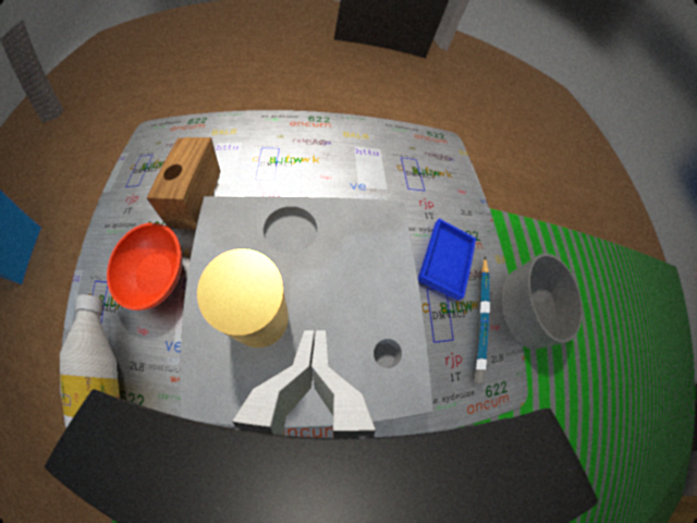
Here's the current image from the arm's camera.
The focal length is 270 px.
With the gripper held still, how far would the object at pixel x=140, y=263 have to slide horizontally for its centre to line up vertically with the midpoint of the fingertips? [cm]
17.6 centimeters
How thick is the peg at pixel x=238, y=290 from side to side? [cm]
4.8 centimeters
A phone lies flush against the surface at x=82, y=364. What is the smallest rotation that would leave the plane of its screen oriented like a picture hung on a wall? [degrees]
57°
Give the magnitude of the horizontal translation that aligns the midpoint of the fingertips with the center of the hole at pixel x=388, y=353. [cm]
6.0 centimeters
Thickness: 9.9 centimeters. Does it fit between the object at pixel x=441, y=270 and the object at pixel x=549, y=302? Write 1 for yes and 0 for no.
0
